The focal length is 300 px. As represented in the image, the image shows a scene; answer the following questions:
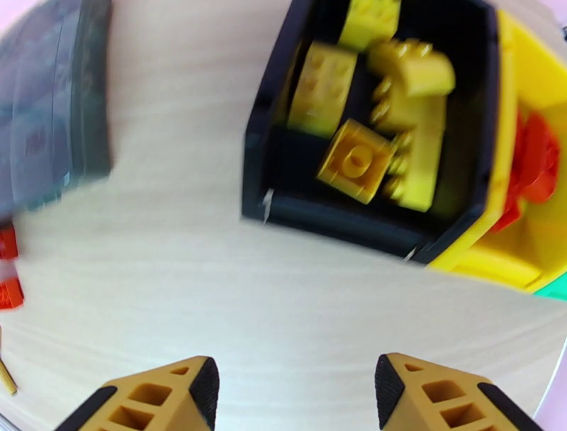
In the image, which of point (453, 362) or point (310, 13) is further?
point (453, 362)

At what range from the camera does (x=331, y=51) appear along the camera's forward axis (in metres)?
0.17

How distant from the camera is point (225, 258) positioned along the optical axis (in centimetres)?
20.4

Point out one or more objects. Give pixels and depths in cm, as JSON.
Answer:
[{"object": "black bin", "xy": [332, 216], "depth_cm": 15.9}]

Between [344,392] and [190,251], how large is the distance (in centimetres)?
16.9

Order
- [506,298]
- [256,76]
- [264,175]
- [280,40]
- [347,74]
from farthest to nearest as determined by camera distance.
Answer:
[506,298] > [256,76] > [347,74] > [264,175] > [280,40]

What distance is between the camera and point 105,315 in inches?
8.22

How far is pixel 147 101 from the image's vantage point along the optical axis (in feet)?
0.63

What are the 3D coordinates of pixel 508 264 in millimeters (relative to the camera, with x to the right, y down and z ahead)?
(150, 28, 162)

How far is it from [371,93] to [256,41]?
0.301 feet

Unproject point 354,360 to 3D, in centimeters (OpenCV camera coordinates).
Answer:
(4.9, 10.8, 21.4)

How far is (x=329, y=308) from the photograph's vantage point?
209 mm

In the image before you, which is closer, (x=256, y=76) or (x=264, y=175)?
(x=264, y=175)

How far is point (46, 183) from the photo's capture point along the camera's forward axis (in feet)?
0.45

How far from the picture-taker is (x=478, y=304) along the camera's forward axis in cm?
21.2

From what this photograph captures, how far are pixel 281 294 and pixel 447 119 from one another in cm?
16.5

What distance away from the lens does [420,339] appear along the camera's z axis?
0.701ft

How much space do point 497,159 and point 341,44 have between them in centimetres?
13.0
